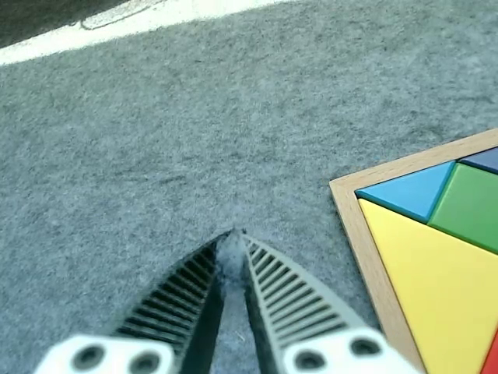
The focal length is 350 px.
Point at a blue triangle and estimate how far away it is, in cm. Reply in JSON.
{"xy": [412, 194], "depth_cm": 16.6}
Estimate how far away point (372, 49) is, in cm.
22.0
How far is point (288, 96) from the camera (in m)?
0.22
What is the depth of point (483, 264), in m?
0.14
